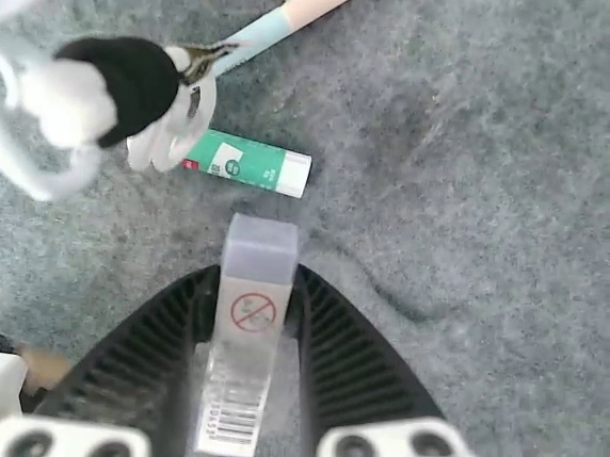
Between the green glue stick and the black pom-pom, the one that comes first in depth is the black pom-pom.
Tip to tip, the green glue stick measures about 5 centimeters.
